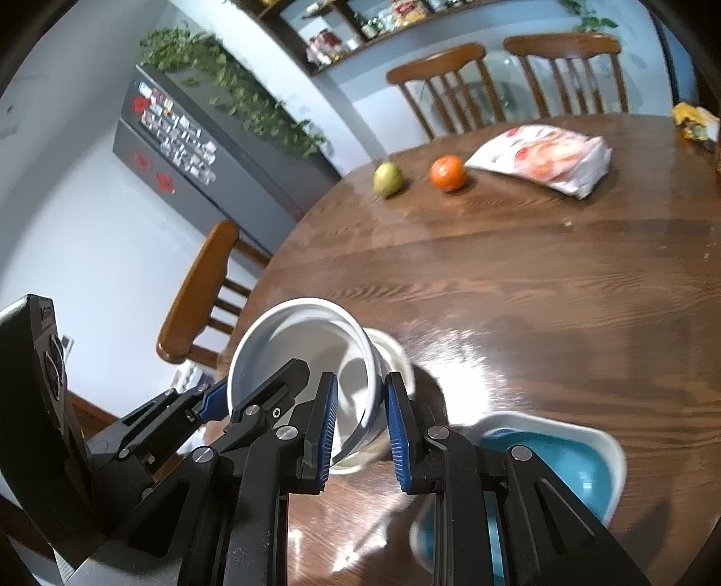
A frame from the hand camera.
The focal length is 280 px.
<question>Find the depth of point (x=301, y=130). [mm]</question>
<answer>Approximately 1220 mm.</answer>
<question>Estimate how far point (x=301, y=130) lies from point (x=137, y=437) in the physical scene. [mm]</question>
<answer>Approximately 1515 mm.</answer>
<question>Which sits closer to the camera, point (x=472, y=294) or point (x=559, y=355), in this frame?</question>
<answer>Point (x=559, y=355).</answer>
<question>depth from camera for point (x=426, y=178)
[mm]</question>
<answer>Approximately 466 mm.</answer>
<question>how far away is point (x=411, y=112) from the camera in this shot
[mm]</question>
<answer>Approximately 1152 mm.</answer>
